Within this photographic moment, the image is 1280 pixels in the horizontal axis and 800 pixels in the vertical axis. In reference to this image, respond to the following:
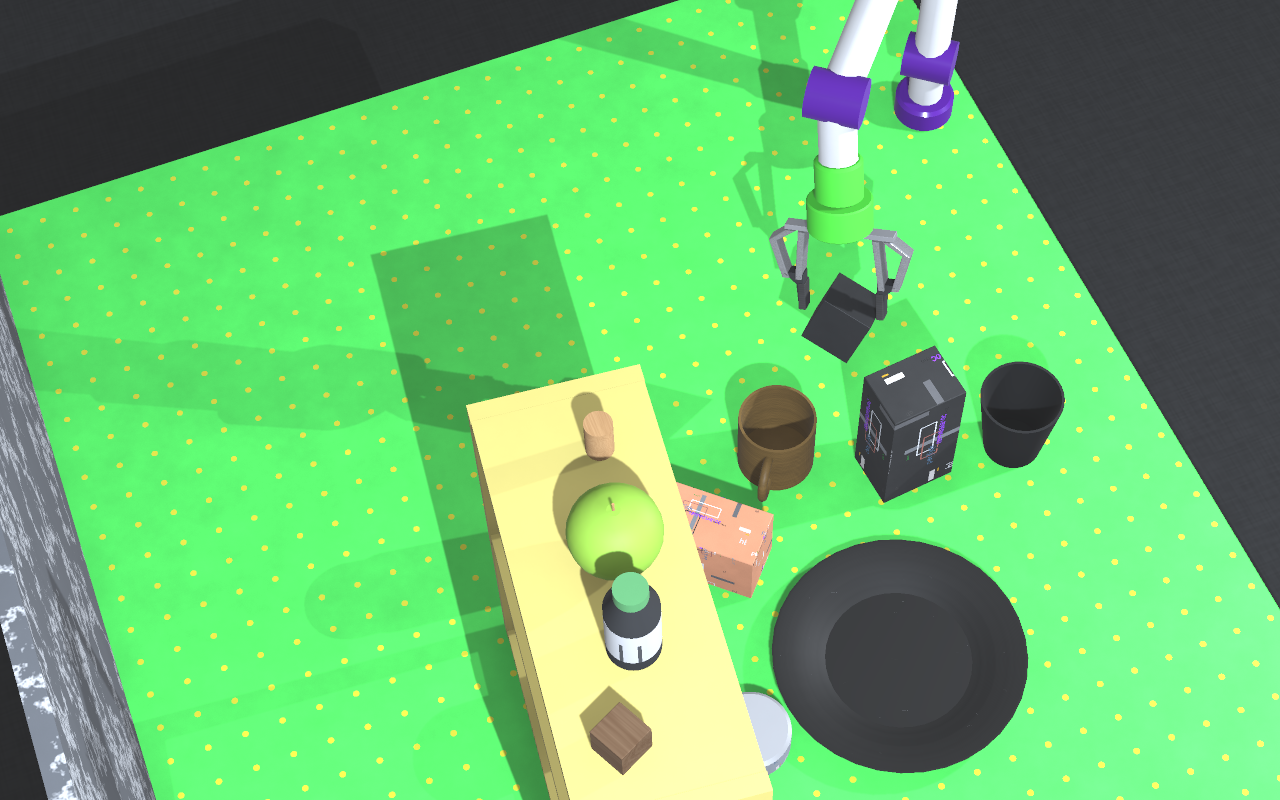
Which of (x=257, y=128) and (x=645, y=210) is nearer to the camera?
(x=645, y=210)

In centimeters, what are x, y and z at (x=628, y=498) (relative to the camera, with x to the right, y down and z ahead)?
(-1.0, 8.2, 187.7)

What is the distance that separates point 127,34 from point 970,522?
186.0 cm

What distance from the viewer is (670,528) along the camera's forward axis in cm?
194.6

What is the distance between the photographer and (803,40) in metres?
2.811

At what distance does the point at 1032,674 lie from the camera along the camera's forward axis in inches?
92.96

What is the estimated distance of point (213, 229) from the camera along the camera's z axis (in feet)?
8.801

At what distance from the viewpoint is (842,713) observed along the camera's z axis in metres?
2.336

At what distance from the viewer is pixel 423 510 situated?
2.479 metres

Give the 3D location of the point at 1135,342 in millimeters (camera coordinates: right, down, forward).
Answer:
(733, -85, 3322)

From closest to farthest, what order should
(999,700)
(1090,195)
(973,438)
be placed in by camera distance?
1. (999,700)
2. (973,438)
3. (1090,195)

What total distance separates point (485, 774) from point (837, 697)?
37.5 centimetres

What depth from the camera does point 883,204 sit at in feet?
8.787

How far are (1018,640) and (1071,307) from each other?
0.441 metres

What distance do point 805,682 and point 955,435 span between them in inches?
12.33

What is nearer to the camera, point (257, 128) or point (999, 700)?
point (999, 700)

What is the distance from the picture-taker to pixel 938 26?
260.2 cm
